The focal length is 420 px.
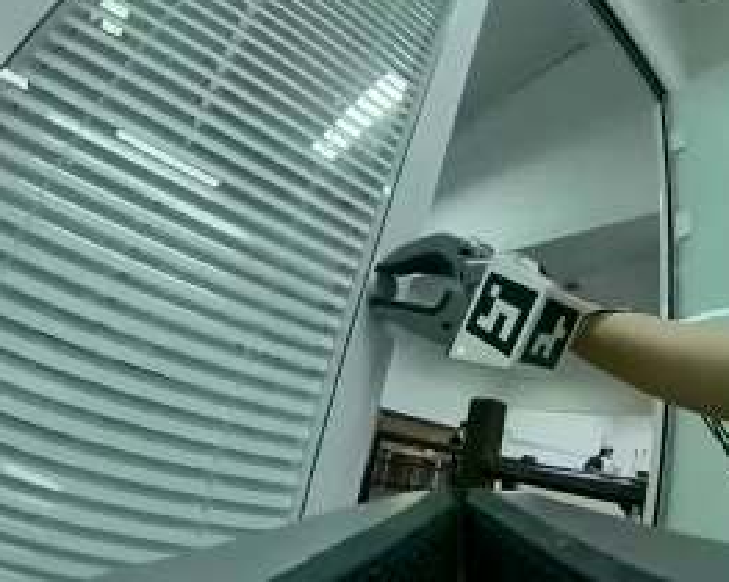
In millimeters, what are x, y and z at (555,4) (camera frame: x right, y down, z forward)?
(1132, -1846, 2151)

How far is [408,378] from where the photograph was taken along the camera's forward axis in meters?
4.50

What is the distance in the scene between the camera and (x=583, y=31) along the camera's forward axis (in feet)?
7.37

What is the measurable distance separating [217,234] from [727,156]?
1.35 meters

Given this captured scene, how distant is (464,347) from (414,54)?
16.86 inches

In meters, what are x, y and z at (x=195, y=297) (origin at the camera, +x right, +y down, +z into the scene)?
(-0.154, 0.006, 0.381)

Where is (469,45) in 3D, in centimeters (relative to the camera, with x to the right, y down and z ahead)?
(15.0, -38.4, 58.0)

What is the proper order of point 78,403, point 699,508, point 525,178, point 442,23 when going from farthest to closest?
point 525,178 → point 699,508 → point 442,23 → point 78,403

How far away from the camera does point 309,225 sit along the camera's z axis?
1.441 ft

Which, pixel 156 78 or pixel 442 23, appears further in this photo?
pixel 442 23

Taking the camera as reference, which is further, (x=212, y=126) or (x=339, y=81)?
(x=339, y=81)

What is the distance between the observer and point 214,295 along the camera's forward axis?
0.39 m

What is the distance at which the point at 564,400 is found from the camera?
14.153 ft

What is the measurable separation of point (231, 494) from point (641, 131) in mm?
2310

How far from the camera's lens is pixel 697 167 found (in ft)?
3.27

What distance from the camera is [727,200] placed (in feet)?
2.91

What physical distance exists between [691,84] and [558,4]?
153.3cm

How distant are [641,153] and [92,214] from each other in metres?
2.21

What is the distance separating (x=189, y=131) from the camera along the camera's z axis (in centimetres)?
38.8

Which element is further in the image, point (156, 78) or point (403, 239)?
point (403, 239)

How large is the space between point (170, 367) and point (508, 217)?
231.7 centimetres

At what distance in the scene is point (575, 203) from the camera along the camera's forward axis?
1988 mm

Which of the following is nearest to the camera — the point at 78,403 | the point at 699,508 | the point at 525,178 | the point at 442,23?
the point at 78,403
